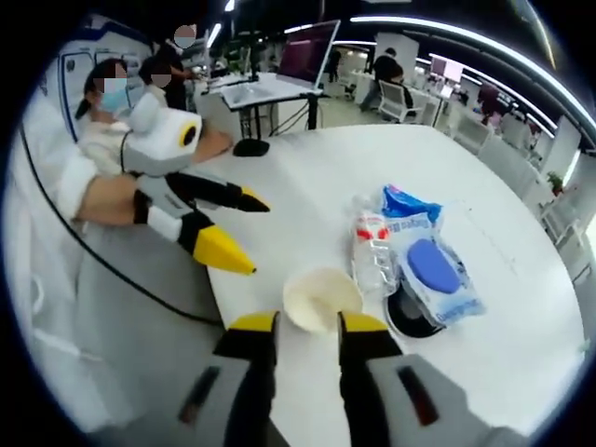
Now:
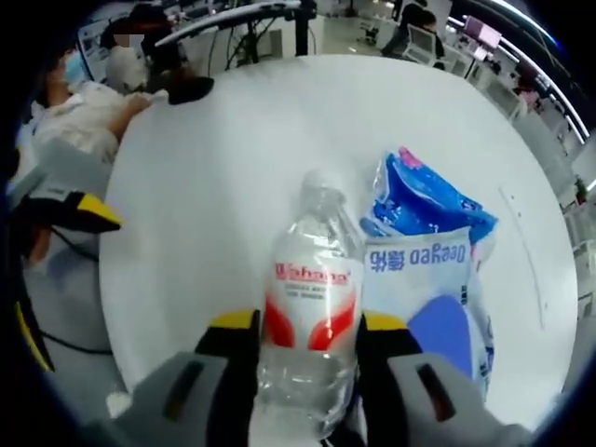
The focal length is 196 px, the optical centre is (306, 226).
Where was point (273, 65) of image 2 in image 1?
[302, 135]
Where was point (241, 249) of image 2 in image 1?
[327, 229]
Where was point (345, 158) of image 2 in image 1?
[363, 192]
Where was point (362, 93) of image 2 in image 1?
[363, 156]
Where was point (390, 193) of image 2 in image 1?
[387, 203]
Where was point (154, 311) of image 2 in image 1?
[275, 266]
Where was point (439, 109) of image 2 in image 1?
[409, 158]
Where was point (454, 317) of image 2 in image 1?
[430, 246]
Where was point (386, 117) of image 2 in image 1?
[378, 169]
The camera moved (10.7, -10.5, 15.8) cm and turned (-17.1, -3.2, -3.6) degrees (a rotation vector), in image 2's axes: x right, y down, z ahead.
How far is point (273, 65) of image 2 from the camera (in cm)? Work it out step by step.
In image 1: (302, 135)
Lens distortion: too large to triangulate
Estimated depth: about 29.6 cm
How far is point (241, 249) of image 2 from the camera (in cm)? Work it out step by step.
In image 1: (327, 229)
Lens distortion: small
Corrected for the turn = (327, 229) rotated by (17.1, 3.2, 3.6) degrees = (341, 171)
Disparity in x = 341 - 241 = 100 px
Pixels from centre = 341 - 306 = 35 px
Depth = (focal length * move right - pixels from centre * move ahead) / disparity = (196 * 10.7 - 35 * 15.8) / 100 = (2097.2 - 553) / 100 = 1544.2 / 100 = 15.4 cm
